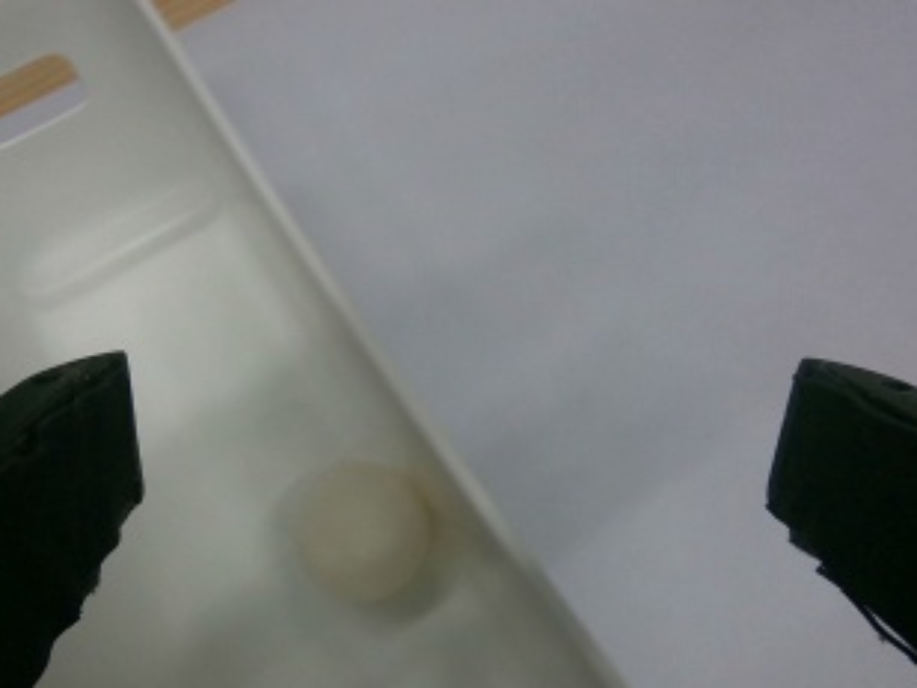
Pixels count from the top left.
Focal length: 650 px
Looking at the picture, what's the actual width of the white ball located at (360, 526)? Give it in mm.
Around 44 millimeters across.

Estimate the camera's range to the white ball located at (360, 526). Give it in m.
Its depth is about 0.212 meters.

